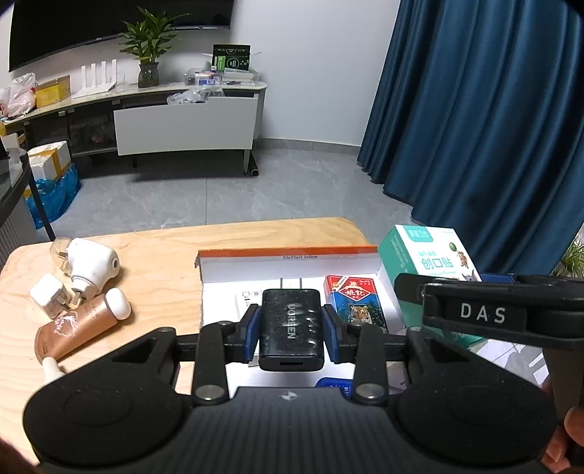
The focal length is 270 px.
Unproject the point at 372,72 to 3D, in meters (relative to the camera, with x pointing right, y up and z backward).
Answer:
(0.490, 1.071, -1.329)

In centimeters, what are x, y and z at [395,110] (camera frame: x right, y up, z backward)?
(54.5, 73.2, -121.7)

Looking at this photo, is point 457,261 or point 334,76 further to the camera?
point 334,76

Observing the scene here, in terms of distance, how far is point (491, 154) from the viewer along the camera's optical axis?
76.9 centimetres

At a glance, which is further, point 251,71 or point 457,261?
point 251,71

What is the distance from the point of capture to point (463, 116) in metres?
0.862

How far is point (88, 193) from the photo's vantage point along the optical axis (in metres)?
1.006

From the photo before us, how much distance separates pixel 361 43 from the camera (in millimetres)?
1185

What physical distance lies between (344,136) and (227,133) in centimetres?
91.5

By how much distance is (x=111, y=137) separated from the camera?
1.010m

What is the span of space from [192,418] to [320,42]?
1639 mm

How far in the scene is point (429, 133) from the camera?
110.6cm

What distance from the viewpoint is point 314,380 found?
0.742ft

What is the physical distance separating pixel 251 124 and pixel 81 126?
2.795ft

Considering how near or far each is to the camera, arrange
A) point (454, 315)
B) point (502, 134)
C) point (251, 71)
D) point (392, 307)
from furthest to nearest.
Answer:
1. point (251, 71)
2. point (502, 134)
3. point (392, 307)
4. point (454, 315)

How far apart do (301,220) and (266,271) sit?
0.476ft

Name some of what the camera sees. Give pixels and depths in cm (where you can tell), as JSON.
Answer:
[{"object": "bandage box", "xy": [423, 263], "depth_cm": 16.6}, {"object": "black UGREEN charger", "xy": [292, 320], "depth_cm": 14.1}, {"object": "wooden table", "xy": [164, 248], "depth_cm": 32.7}, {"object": "small white charger", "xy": [50, 293]}, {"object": "white cap", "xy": [119, 304], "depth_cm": 22.2}]

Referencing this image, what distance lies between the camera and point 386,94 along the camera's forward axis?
1259 millimetres
